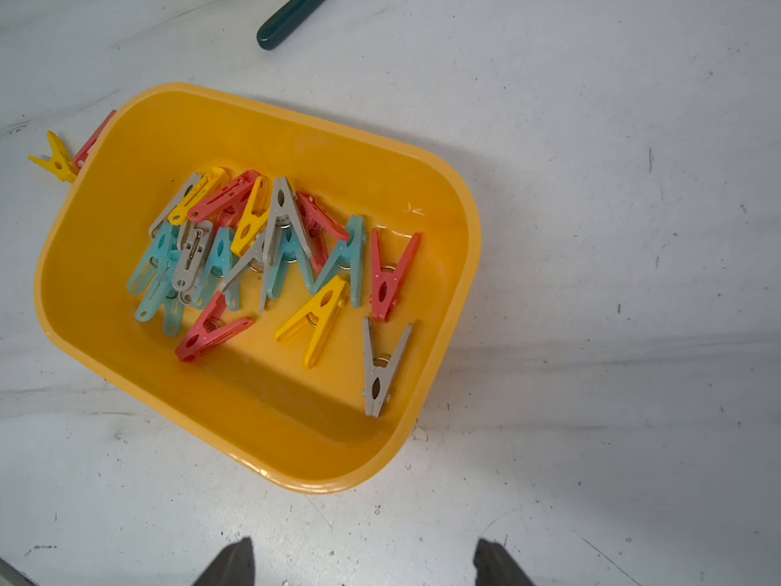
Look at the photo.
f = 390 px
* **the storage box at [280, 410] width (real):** 170 mm
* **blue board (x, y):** no blue board in this image
